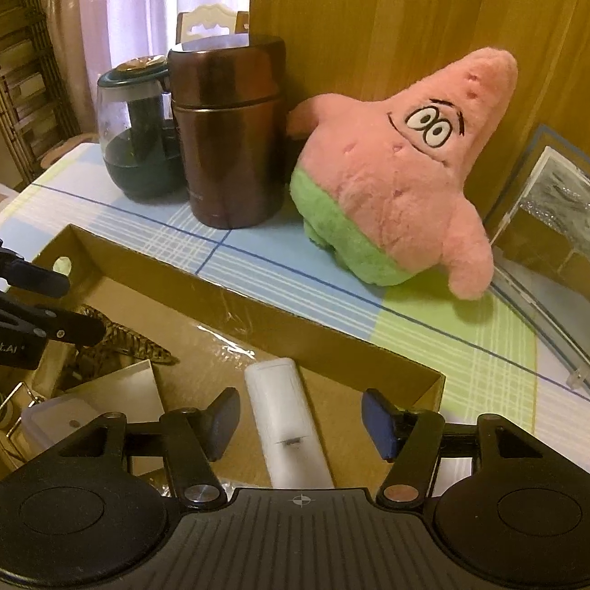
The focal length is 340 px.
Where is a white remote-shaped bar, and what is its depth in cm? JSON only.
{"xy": [295, 459], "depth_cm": 20.6}
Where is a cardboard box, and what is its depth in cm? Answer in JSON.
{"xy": [217, 330], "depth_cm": 27.1}
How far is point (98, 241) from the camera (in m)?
0.252
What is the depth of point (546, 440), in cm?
23.2
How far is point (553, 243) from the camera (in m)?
0.256
